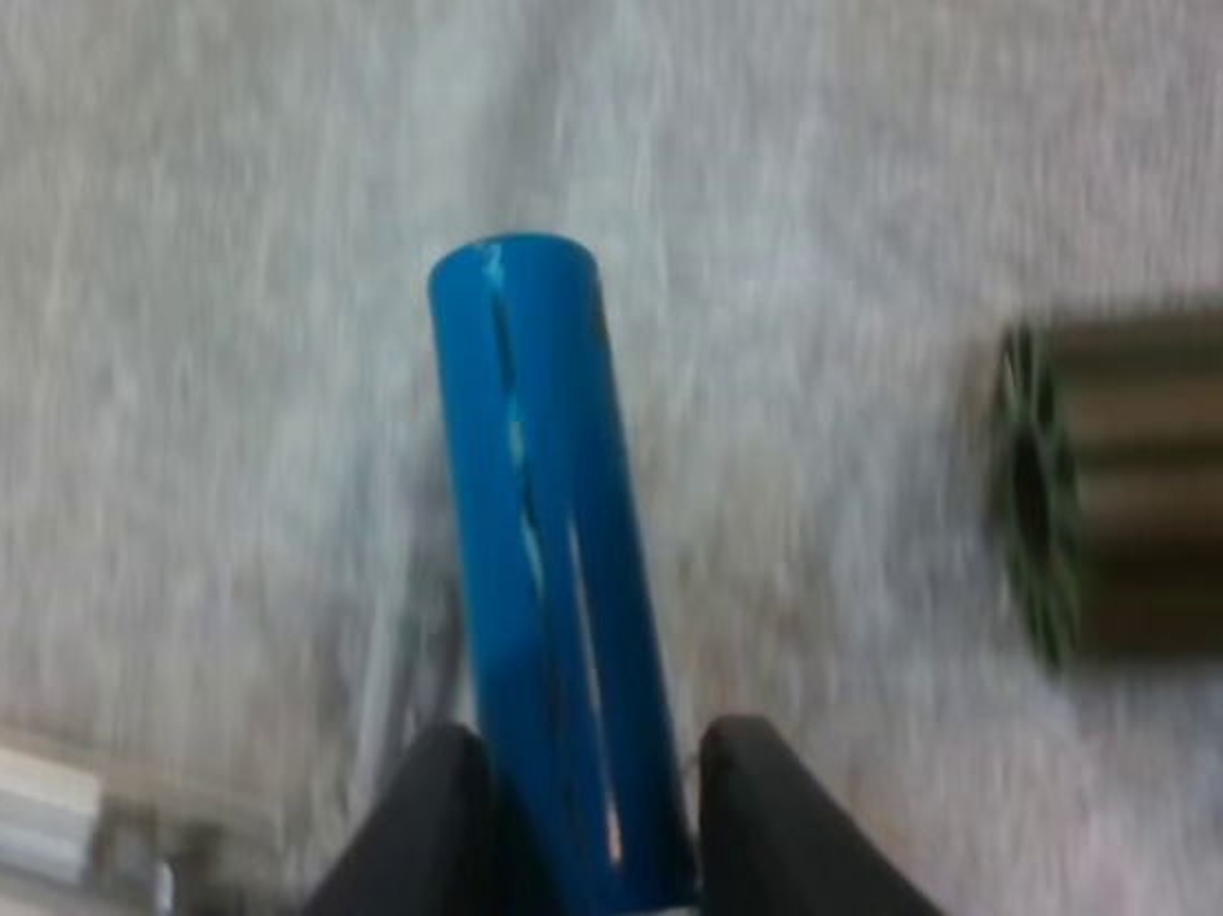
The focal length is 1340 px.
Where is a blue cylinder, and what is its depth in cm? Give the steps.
Location: (564, 645)
Edges: (464, 592), (641, 563)
Size in pixels = √((641 - 464)² + (592 - 563)²) = 179 px
True size ≈ 1.5 cm
Distance from the camera = focal length × true size / size in pixels = 1340 × 1.5 / 179 = 11.2 cm
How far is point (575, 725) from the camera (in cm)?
10.2
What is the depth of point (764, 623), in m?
0.161
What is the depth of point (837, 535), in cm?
16.2
